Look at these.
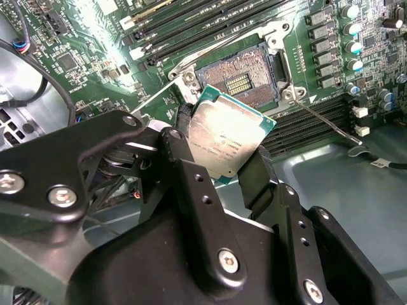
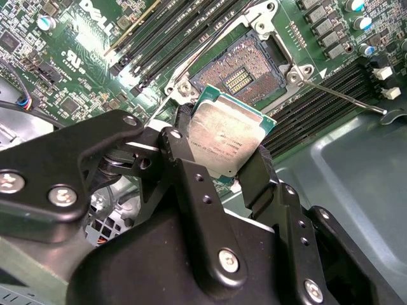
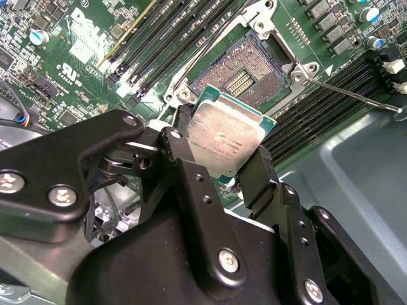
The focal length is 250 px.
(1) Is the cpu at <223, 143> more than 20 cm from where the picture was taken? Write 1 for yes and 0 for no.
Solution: 0
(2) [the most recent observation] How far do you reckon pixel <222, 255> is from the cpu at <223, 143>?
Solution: 8.6 cm
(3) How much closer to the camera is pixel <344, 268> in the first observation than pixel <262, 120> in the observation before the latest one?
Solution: 4.5 cm
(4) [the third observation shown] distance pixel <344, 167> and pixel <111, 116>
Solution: 17.5 cm
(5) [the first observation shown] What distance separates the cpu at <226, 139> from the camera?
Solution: 14.5 cm
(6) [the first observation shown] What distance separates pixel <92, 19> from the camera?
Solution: 18.5 cm
